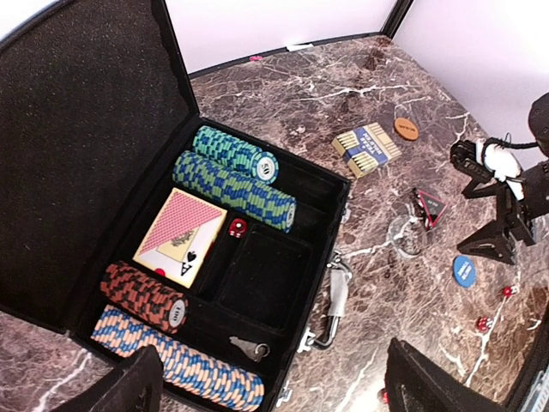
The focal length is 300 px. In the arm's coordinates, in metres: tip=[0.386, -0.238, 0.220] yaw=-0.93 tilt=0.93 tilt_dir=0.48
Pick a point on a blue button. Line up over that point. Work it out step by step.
Blue button: at (464, 268)
Going straight down, the gripper lands at: (232, 356)
Offset right in the image ~ 0.333 m
Offset up in the image ~ 0.092 m
Image right, in the arm's axes = (cos(yaw), sin(yaw)) = (cos(-0.93), sin(-0.93)) = (0.598, -0.802)
Image up, in the arm's axes = (-sin(yaw), cos(yaw)) = (0.802, 0.598)
Move = offset right * image right + offset up * image up = 0.333 * (0.598, -0.802) + 0.092 * (0.802, 0.598) = (0.273, -0.212) m
New position = tip + move = (0.386, -0.238) + (0.273, -0.212) = (0.659, -0.450) m
Length of the move = sqrt(0.273**2 + (-0.212)**2) = 0.346 m
Lined up to begin with (within 0.02 m)? 0.346 >= 0.02, so no
